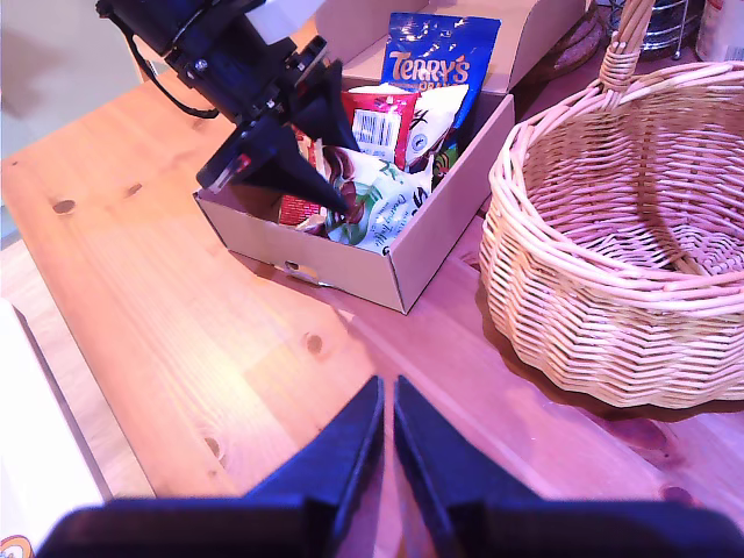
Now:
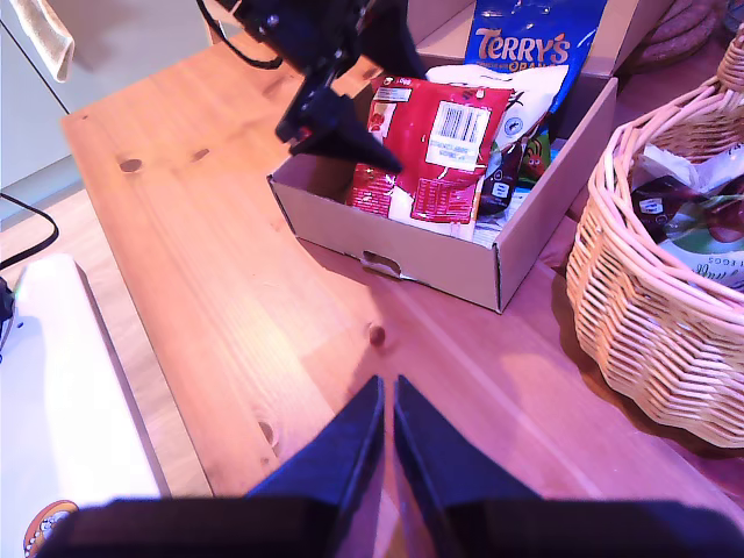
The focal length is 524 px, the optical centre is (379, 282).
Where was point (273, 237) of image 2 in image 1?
[210, 262]
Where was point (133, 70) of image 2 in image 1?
[64, 114]
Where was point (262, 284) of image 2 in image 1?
[201, 307]
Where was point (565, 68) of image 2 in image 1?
[465, 87]
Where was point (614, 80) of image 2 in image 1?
[510, 97]
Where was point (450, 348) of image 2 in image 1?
[382, 347]
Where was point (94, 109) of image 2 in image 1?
[24, 155]
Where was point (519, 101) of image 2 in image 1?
[423, 119]
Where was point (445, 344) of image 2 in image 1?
[378, 344]
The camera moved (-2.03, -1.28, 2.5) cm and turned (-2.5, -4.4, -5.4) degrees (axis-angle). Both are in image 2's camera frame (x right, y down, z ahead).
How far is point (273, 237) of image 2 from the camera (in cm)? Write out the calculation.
In image 1: (210, 262)
Lens distortion: small
With the camera's turn undone = (210, 262) rotated by (2.5, 4.4, 5.4) degrees = (257, 226)
Parallax in x = 257 - 273 = -16 px
Pixels from centre = 257 - 379 = -122 px
Depth = (focal length * move right - pixels from centre * move ahead) / parallax = (524 * (-2.03) - (-122) * 2.5) / (-16) = (-1063.72 - (-305)) / (-16) = -758.72 / (-16) = 47.4 cm
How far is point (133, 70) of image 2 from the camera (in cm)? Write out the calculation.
In image 1: (64, 114)
Lens distortion: small
With the camera's turn undone = (64, 114) rotated by (2.5, 4.4, 5.4) degrees = (129, 69)
Parallax in x = 129 - 133 = -4 px, too small to triangulate
Estimated depth: about 159.8 cm
